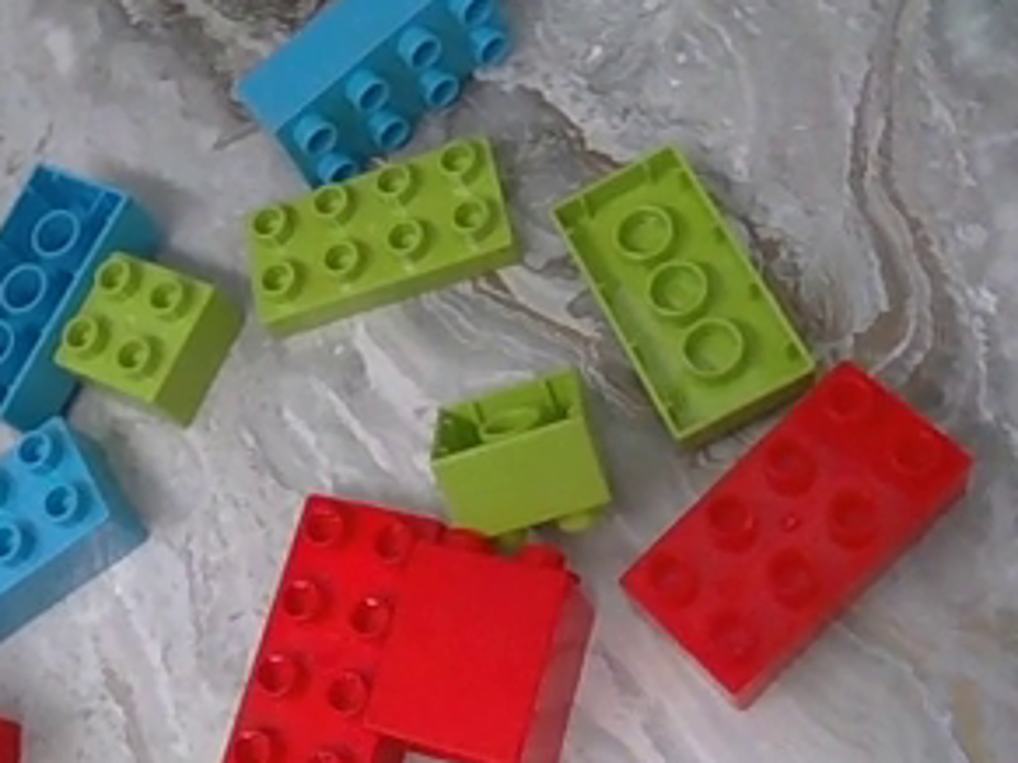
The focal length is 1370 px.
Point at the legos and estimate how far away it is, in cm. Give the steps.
Position in the image: (799, 519)
Endpoints: (679, 646), (916, 414)
Size in pixels = √((916 − 679)² + (646 − 414)²) = 332 px
Actual size ≈ 6.4 cm
Depth = focal length × actual size / size in pixels = 1370 × 6.4 / 332 = 26.4 cm
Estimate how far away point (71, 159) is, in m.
0.377
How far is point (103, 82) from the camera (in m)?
0.384
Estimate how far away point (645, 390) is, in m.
0.301
